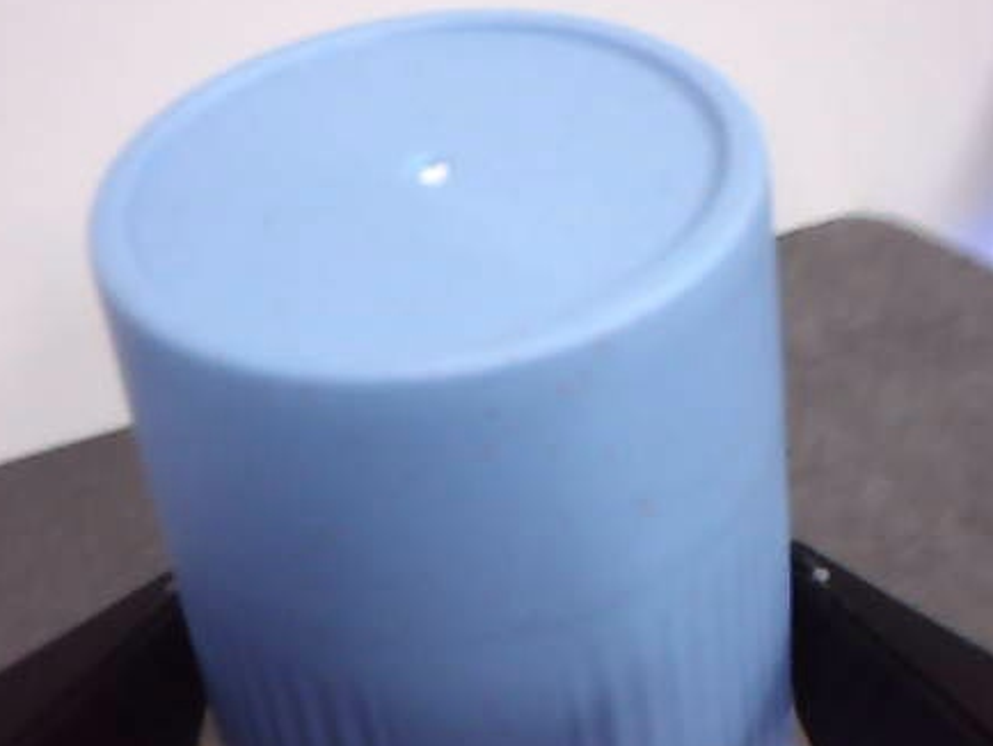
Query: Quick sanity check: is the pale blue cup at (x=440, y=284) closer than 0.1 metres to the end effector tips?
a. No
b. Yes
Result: b.
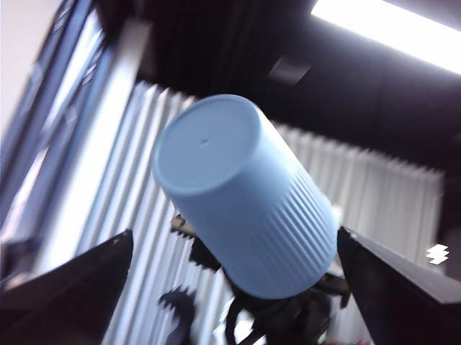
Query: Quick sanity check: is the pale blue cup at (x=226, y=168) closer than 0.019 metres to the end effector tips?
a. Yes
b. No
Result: b.
